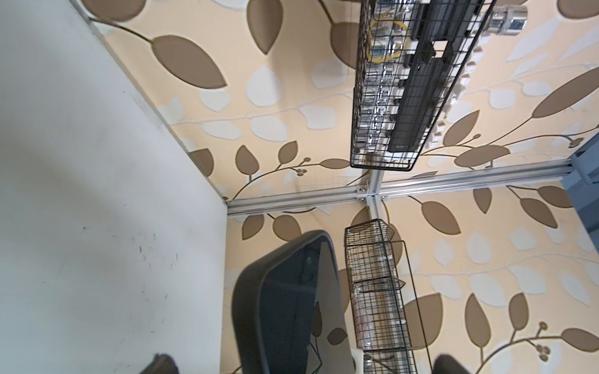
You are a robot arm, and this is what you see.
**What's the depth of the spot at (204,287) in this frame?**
59.1 cm

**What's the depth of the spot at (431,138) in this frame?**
38.5 cm

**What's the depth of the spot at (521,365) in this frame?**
59.7 cm

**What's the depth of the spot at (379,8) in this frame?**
24.6 cm

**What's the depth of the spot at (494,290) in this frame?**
67.4 cm

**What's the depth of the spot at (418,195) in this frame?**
81.5 cm

